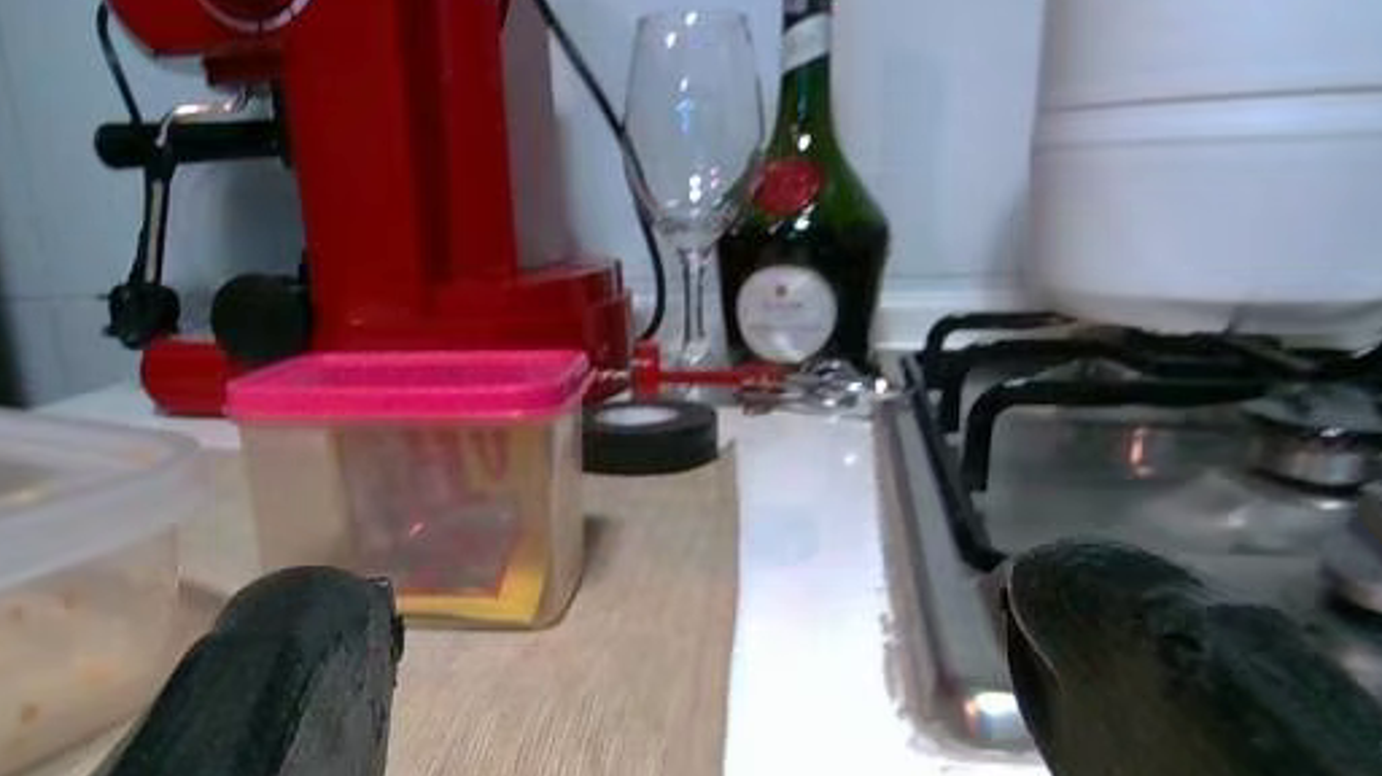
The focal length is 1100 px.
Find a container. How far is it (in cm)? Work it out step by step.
Pixel: (424, 470)
Opposite edges: (251, 489), (577, 489)
Size in the image = 577 - 251 = 326 px
True size: about 9.6 cm
Distance from the camera = focal length * true size / size in the image = 1100 * 9.6 / 326 = 32.4 cm
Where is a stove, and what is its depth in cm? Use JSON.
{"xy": [1305, 475], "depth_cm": 35.3}
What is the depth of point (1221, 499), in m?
0.344
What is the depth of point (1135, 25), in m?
0.469
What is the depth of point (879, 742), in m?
0.236
